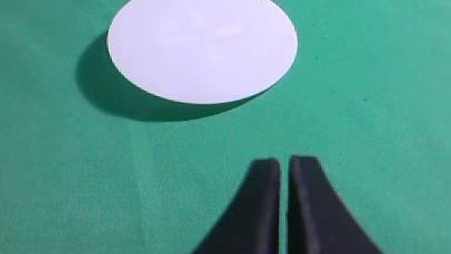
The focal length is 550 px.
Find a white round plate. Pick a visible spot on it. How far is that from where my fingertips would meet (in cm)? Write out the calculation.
Where the fingertips would meet: pixel (286, 200), depth ≈ 12.0 cm
White round plate: pixel (201, 41), depth ≈ 34.0 cm
Ahead = object depth - fingertip depth = 34.0 - 12.0 = 22.0 cm
Right of the fingertips ≈ -4.8 cm
Down from the fingertips ≈ -4.0 cm
Straight-line distance = √(ahead² + right² + down²) = √(22.0² + (-4.8)² + (-4.0)²) = 22.9 cm
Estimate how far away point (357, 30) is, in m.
0.357
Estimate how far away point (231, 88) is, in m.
0.311
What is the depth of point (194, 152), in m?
0.282
